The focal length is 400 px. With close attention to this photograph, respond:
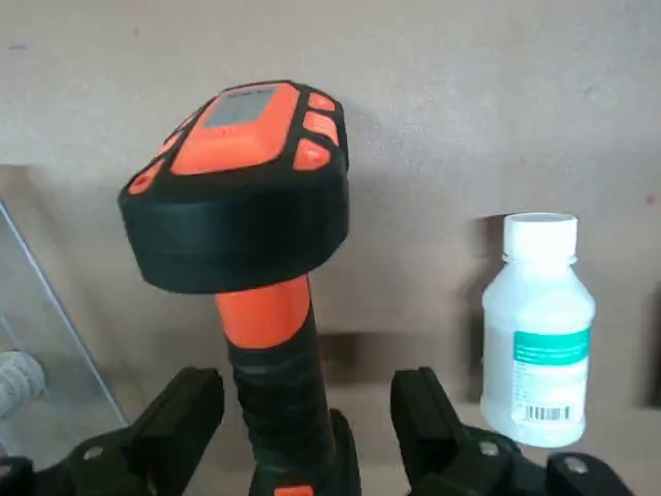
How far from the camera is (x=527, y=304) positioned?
16.7 centimetres

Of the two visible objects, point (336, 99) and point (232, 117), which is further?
point (336, 99)

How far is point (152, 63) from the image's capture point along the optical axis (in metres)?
0.182

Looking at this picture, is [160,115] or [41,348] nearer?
[160,115]

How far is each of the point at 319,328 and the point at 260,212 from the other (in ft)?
0.395

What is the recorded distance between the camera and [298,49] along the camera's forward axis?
17.9 cm

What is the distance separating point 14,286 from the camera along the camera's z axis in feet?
0.686

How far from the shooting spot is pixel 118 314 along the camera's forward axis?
0.695 ft

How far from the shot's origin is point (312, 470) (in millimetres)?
149

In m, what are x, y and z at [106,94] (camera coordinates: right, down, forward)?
(-0.106, -0.074, 0.185)

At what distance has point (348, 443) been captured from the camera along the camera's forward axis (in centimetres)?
19.4

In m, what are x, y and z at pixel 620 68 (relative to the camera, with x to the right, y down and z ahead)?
(0.129, -0.082, 0.178)

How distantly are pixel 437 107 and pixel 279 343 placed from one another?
0.128m

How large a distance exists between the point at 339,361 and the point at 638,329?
6.22 inches

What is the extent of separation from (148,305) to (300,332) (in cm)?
11.5

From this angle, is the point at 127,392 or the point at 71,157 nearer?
the point at 71,157

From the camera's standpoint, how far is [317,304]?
0.208 m

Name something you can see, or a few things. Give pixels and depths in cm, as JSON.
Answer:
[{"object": "white medicine bottle", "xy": [539, 346], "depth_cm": 16.6}, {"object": "barcode scanner", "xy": [253, 233], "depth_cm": 10.3}]
